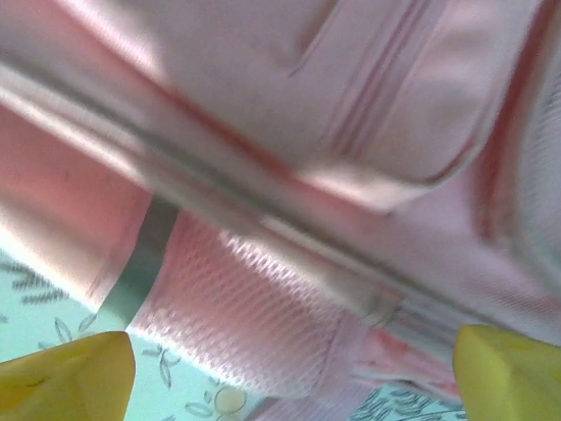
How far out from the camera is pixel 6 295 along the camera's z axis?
0.455 ft

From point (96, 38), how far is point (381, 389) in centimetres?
17.8

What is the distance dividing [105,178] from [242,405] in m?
0.107

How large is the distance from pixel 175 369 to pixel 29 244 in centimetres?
7.8

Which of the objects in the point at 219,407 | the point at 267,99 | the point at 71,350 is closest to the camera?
the point at 71,350

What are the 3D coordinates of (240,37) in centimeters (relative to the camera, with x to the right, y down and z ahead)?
(-1.1, -4.7, 10.6)

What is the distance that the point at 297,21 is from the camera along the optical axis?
0.113 metres

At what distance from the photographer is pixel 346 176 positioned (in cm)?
11.2

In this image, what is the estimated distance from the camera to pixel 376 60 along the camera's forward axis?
118mm

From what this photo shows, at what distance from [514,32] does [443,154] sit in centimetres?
5.0

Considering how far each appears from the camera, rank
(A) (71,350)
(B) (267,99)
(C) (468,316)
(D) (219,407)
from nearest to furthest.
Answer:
(A) (71,350) → (B) (267,99) → (C) (468,316) → (D) (219,407)

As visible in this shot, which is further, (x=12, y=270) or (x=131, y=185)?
(x=12, y=270)

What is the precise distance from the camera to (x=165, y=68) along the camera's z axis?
100 millimetres

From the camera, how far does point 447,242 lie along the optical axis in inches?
5.26

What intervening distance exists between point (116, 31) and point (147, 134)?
2.7 centimetres

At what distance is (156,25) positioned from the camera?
0.099 m

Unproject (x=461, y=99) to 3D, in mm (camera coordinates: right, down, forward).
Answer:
(55, -34, 119)

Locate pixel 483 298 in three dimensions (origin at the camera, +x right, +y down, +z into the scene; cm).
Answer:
(7.0, 3.0, 13.5)

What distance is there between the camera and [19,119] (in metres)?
0.105

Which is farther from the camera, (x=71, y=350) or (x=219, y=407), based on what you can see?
(x=219, y=407)

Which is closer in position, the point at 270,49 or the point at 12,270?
the point at 270,49

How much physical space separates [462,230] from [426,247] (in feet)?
0.053

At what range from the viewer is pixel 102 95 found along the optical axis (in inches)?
3.80
